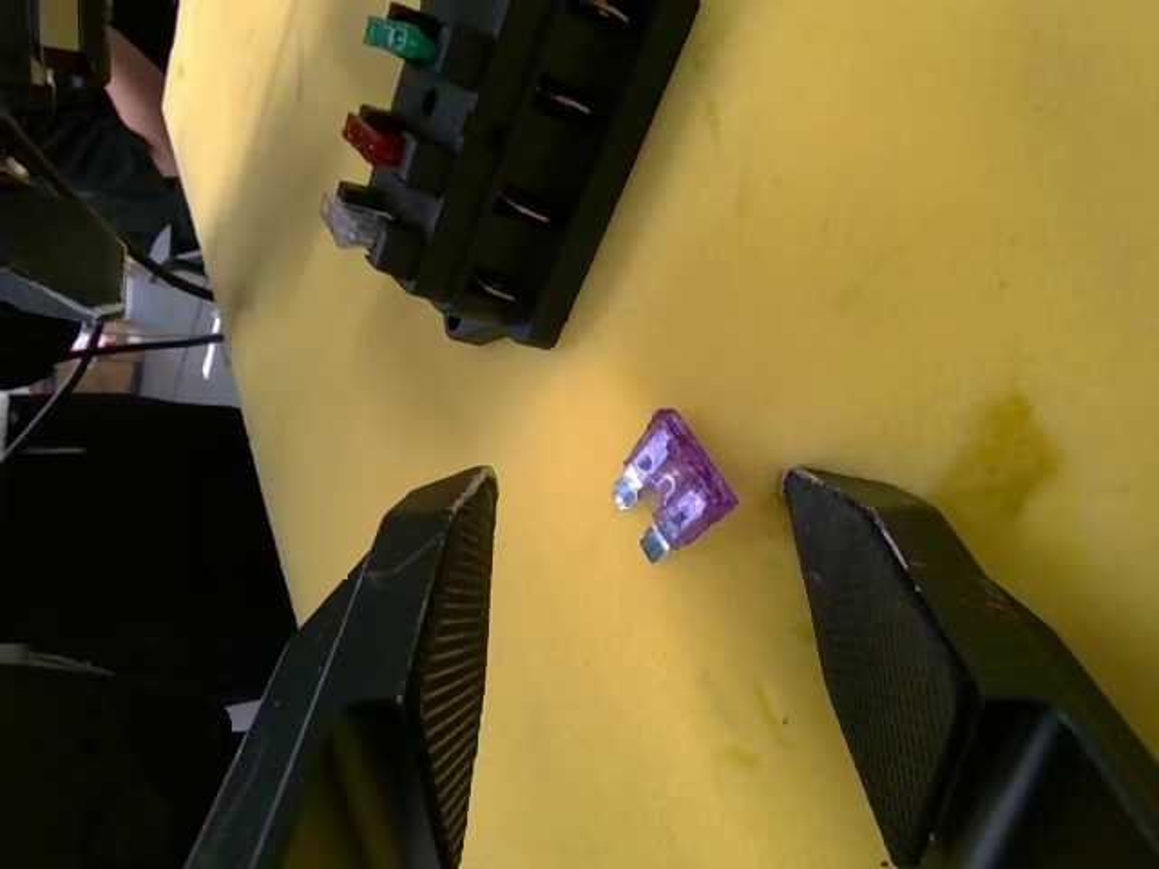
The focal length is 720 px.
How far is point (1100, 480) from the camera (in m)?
0.070
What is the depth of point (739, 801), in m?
0.095
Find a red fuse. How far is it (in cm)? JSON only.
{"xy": [384, 149], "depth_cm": 11.9}
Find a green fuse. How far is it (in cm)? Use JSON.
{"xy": [395, 37], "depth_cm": 11.4}
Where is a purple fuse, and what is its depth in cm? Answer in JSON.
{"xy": [670, 475], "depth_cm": 10.5}
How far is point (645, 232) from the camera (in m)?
0.120
